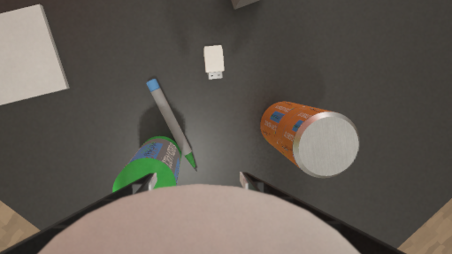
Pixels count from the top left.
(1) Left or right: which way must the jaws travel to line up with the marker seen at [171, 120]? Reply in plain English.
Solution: To grasp the marker seen at [171, 120], the jaws have to slide left.
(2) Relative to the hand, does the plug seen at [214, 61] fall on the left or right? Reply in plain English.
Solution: The lateral correction needed for the plug seen at [214, 61] is to the right.
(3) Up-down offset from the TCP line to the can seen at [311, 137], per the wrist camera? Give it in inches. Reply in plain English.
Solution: From the hand camera's perspective, the can seen at [311, 137] is offset from the gripper centerline by 0.3 inches up.
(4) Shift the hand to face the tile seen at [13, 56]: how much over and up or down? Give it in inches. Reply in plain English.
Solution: Centering the claw on the tile seen at [13, 56] means moving it 9.5 inches left and 3.9 inches up.
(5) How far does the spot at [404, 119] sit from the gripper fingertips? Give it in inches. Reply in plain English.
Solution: The gap between the jaw tips and the spot at [404, 119] is about 14.5 inches.
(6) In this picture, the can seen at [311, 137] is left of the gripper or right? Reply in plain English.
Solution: The can seen at [311, 137] lies to the gripper's right.
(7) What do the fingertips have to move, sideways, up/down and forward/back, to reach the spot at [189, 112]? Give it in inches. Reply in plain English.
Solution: The gripper-frame move from the fingertips to the spot at [189, 112] is 0.5 inches left, 0.9 inches up and 7.9 inches forward.
